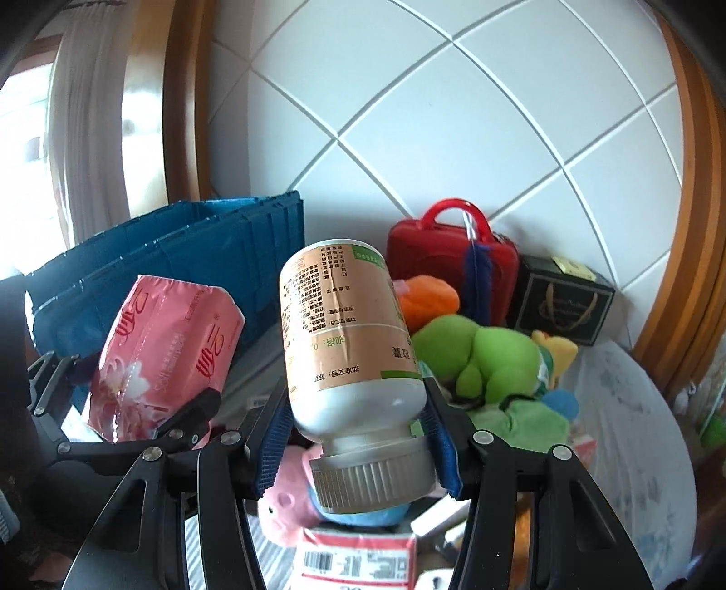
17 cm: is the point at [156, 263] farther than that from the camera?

yep

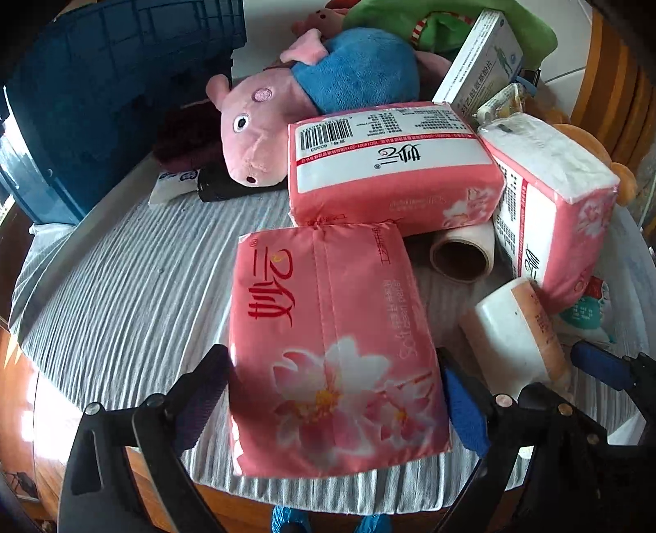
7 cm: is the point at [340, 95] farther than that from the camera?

yep

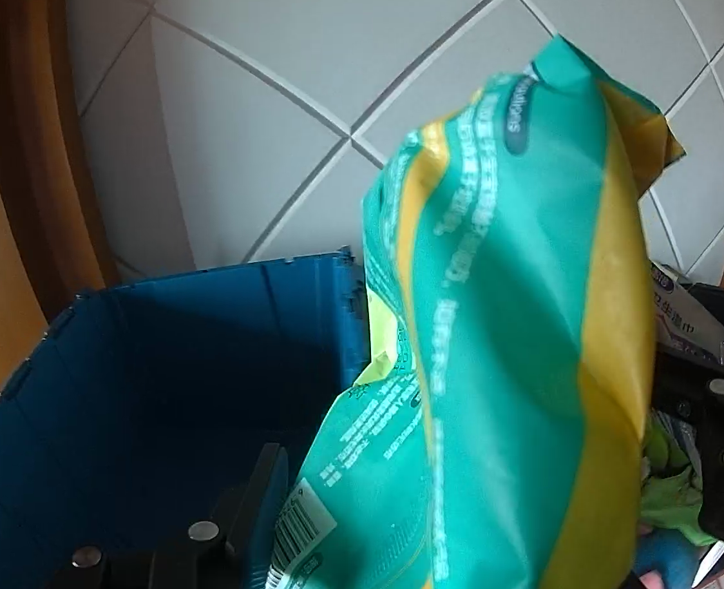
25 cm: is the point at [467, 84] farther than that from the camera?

yep

